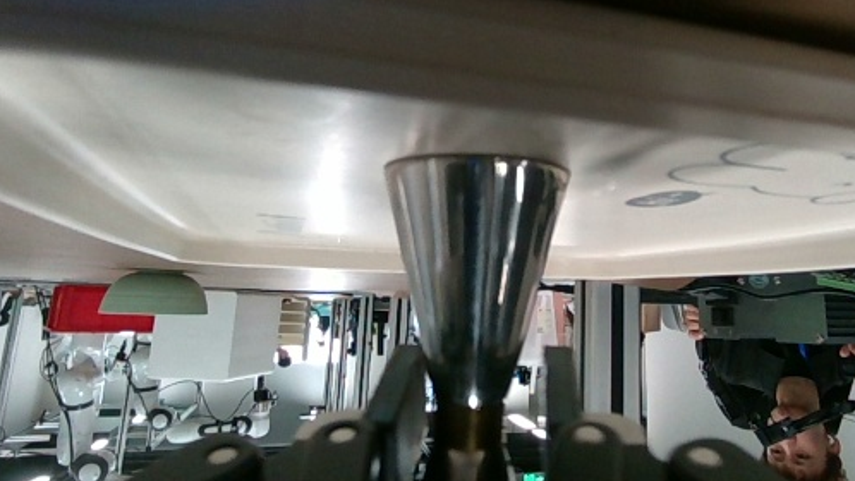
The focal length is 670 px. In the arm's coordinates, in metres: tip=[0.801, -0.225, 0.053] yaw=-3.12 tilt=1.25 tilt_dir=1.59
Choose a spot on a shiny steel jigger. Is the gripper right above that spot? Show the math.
Shiny steel jigger: pixel (476, 215)
Where the gripper would land: (483, 217)
Offset right in the image ≈ 0.001 m
Offset up in the image ≈ 0.049 m
Image right, in the arm's axes = (cos(yaw), sin(yaw)) = (cos(-3.12), sin(-3.12)) = (-1.000, -0.022)
Image up, in the arm's axes = (-sin(yaw), cos(yaw)) = (0.022, -1.000)
Move = offset right × image right + offset up × image up = 0.001 × (-1.000, -0.022) + 0.049 × (0.022, -1.000) = (0.000, -0.049) m
Target = tip + move = (0.801, -0.225) + (0.000, -0.049) = (0.801, -0.274) m
Distance to move = √(0.000² + (-0.049)²) = 0.049 m
Lined up (within 0.02 m)? 0.049 ≥ 0.02, so no
